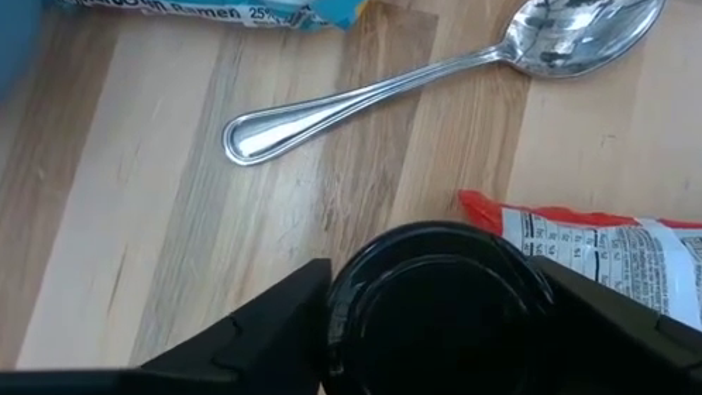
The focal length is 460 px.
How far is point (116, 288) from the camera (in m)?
0.188
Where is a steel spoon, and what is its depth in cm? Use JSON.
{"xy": [578, 26], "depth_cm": 18.0}
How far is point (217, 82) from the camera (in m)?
0.195
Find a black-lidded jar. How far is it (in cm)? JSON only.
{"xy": [440, 378], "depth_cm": 8.4}
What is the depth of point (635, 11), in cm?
17.8
